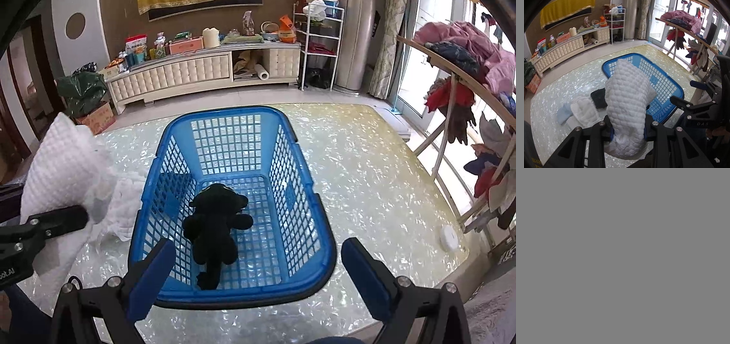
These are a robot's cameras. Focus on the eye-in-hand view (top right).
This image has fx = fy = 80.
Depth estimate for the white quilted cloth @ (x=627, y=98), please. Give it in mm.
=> 78 mm
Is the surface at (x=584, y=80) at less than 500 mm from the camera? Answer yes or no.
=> Yes
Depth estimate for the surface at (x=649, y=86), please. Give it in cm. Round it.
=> 10 cm
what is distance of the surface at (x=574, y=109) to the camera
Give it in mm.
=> 262 mm
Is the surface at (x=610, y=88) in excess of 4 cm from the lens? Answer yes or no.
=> Yes
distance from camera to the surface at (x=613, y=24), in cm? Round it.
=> 144 cm
